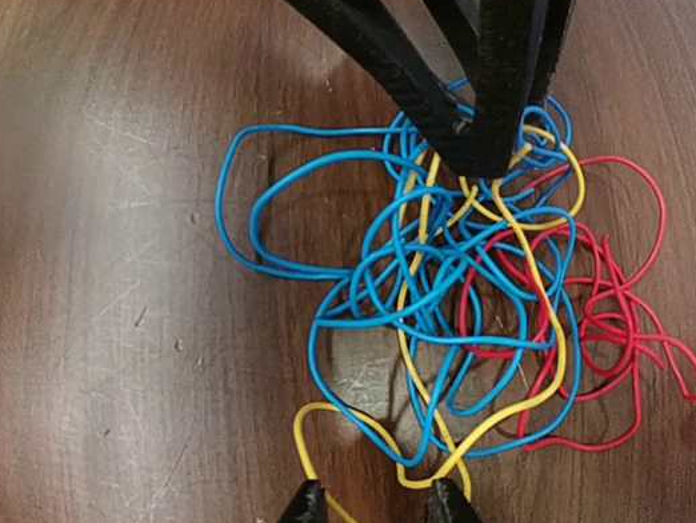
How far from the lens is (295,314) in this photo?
0.470 feet

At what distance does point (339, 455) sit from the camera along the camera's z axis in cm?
13.5

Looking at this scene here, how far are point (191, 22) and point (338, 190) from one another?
0.100 metres

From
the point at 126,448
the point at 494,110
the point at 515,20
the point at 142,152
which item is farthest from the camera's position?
the point at 142,152

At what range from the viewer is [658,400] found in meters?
0.143

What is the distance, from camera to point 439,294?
5.28 inches

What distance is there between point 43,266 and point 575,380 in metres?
0.193

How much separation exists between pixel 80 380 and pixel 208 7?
0.156 m

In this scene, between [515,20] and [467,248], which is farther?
[467,248]

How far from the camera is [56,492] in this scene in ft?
0.409

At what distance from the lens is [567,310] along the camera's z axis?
0.143 meters

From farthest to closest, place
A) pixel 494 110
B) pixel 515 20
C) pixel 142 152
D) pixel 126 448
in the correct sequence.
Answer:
pixel 142 152 > pixel 126 448 > pixel 494 110 > pixel 515 20

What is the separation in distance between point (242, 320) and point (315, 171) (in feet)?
0.184

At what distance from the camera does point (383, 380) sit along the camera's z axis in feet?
0.461

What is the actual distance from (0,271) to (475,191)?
17.7 centimetres

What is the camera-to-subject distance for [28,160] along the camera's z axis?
5.87 inches

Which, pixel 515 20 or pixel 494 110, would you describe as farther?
pixel 494 110

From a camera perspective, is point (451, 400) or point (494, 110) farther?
point (451, 400)

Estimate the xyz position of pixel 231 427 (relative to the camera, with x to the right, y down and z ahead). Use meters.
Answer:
(-0.037, 0.053, 0.135)

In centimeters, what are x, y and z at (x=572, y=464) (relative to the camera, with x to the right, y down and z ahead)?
(7.9, 7.3, 13.7)

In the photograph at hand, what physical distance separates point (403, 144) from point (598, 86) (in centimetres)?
10.1

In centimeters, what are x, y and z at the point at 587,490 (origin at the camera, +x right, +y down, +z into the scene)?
(8.7, 8.4, 13.5)

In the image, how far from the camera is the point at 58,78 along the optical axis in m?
0.157
